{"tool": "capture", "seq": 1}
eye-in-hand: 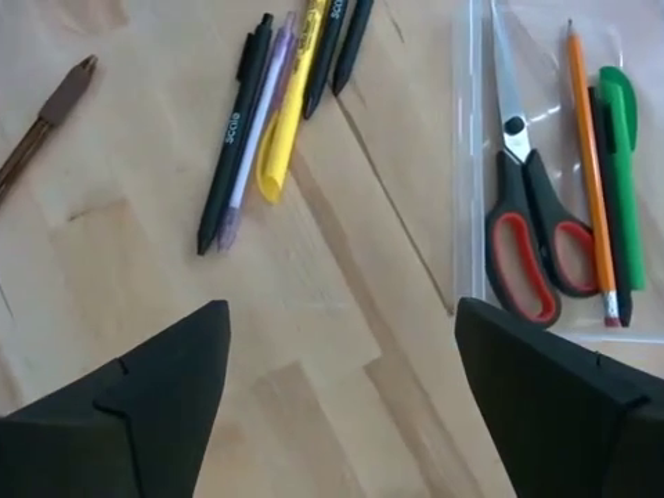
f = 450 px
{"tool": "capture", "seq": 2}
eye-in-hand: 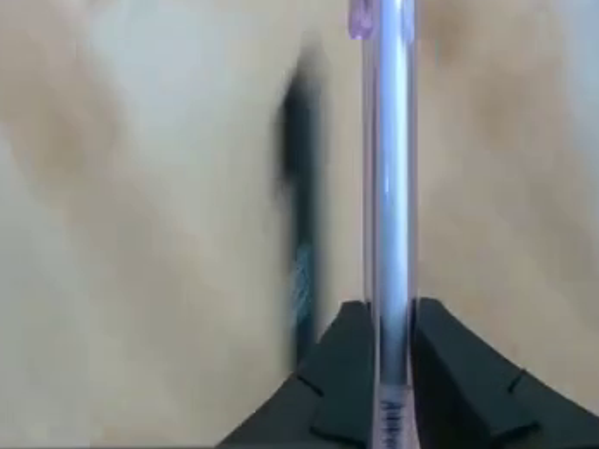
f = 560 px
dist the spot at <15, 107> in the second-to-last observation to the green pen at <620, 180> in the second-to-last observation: 346 mm
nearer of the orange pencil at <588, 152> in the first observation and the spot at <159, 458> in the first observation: The spot at <159, 458> in the first observation
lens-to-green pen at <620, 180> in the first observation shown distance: 271 mm
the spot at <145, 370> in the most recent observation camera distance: 174 mm
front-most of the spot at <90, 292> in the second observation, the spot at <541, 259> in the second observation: The spot at <541, 259> in the second observation
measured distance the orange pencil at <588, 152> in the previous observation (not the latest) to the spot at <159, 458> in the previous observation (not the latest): 287 mm
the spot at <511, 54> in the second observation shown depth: 161 mm
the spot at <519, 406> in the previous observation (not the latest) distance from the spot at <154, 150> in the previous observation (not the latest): 224 mm
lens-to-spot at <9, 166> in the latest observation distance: 197 mm
